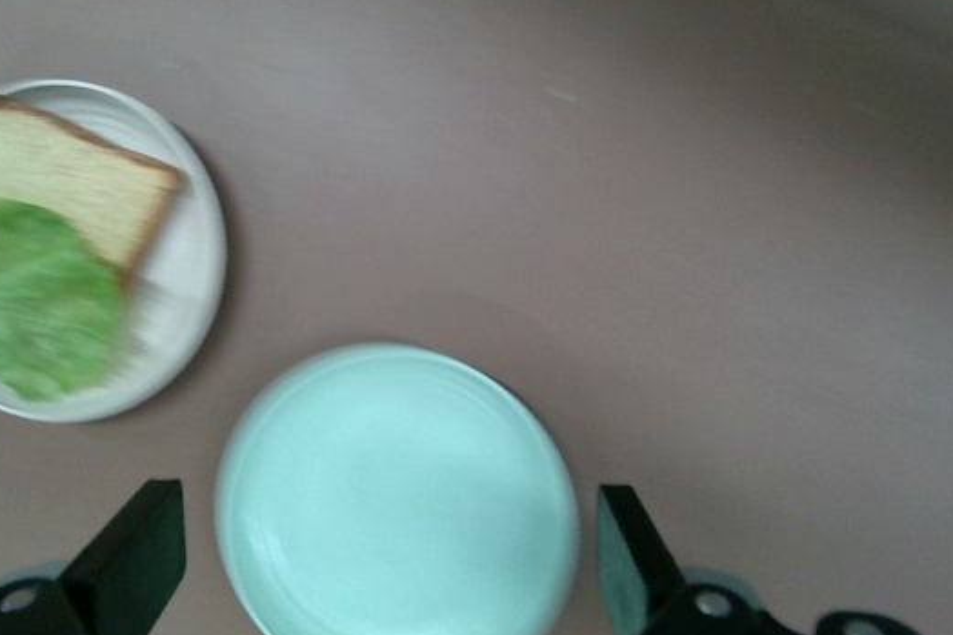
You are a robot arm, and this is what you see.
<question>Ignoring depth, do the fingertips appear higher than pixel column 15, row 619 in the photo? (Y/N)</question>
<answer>Y</answer>
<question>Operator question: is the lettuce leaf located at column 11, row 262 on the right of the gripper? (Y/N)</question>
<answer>N</answer>
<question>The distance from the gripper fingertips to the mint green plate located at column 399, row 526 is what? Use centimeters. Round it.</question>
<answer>27 centimeters</answer>
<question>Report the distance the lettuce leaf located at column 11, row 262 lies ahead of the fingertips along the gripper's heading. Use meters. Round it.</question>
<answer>0.23 meters</answer>
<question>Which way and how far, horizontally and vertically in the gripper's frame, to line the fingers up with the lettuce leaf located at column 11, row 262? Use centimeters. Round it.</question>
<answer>left by 22 centimeters; up by 2 centimeters</answer>
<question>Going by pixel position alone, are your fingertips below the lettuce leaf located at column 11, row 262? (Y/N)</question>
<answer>Y</answer>
